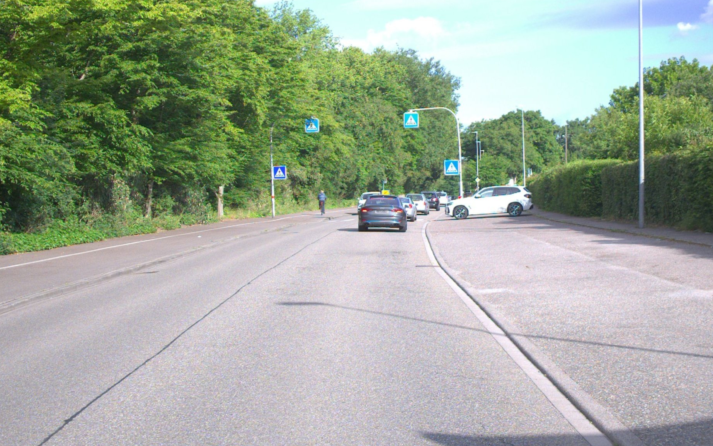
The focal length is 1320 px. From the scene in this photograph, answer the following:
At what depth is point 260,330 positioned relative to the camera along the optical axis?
14.8m

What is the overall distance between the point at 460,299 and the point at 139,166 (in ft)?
117

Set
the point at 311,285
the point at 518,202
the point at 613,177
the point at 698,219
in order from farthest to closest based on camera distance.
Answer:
the point at 518,202
the point at 613,177
the point at 698,219
the point at 311,285

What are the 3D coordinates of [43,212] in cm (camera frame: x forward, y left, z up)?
(3813, 903, 30)

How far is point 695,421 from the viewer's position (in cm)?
870

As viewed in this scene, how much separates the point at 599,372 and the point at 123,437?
4.34 metres

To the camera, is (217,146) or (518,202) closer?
(217,146)

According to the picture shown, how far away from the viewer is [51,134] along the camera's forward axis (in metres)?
38.2

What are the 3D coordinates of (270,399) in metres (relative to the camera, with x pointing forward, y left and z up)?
(9.94, 0.64, -1.31)

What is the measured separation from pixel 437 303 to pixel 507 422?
9.22 meters

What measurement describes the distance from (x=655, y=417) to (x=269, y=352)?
4.86 m

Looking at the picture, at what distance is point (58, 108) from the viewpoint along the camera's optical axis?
40.3m

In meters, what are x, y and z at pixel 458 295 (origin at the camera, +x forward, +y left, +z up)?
(19.68, -1.52, -1.07)

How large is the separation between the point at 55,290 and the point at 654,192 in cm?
2133

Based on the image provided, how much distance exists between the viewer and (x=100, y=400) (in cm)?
1011

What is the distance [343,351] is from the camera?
42.0 ft

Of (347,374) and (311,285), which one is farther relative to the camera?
(311,285)

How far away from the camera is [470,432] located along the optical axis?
859 cm

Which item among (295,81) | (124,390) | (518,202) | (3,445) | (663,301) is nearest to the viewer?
(3,445)

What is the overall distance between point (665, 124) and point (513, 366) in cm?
3717

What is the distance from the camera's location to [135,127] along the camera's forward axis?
1785 inches

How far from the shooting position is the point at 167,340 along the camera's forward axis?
556 inches

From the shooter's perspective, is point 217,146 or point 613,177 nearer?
point 613,177
